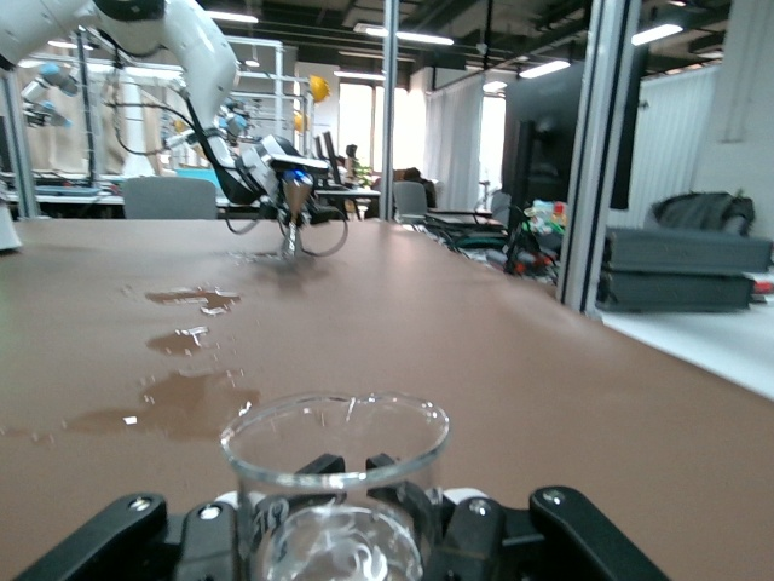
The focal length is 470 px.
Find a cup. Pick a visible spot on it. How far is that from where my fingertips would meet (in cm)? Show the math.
Where the fingertips would meet: at (358, 462), depth ≈ 16.4 cm
Cup: at (340, 495), depth ≈ 10.3 cm
Ahead = object depth − fingertip depth = 10.3 − 16.4 = -6.1 cm
Right of the fingertips ≈ 0.0 cm
Down from the fingertips ≈ -1.5 cm
Distance = √(ahead² + right² + down²) = √((-6.1)² + 0.0² + (-1.5)²) = 6.3 cm
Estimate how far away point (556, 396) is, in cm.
41.8
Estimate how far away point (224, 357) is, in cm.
47.6
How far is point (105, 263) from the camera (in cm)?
87.3
